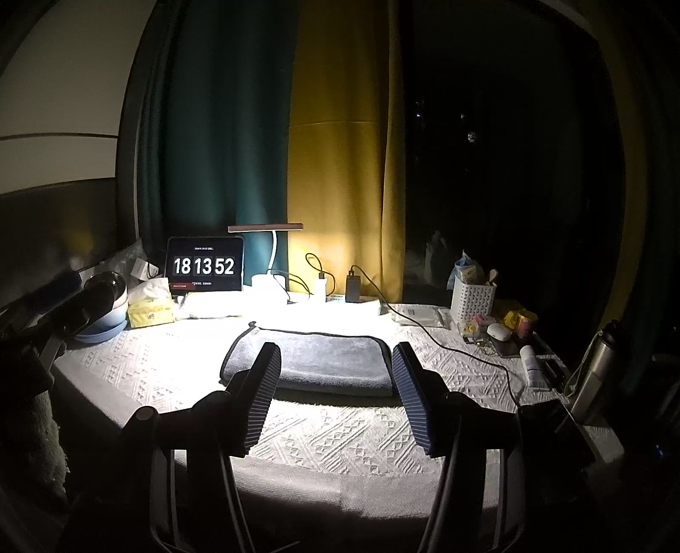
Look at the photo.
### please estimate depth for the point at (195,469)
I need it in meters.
0.05 m

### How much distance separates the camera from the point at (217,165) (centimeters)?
70 cm

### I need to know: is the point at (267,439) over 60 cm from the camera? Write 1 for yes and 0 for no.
0

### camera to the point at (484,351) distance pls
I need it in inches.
20 in

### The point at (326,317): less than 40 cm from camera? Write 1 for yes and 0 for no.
0

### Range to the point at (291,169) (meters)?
0.66 m

